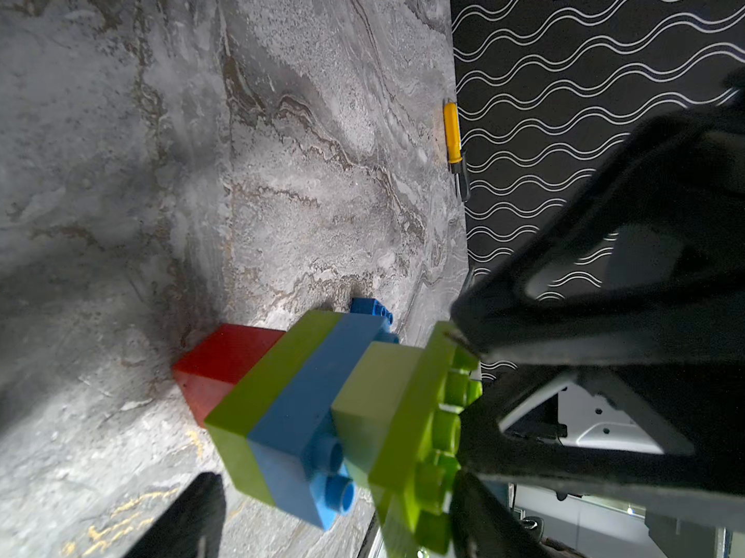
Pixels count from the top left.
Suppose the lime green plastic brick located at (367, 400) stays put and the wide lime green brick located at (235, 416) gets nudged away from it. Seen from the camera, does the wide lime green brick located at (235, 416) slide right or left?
Left.
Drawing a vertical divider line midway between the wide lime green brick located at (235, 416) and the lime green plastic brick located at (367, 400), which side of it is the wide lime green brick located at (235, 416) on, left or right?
Left.
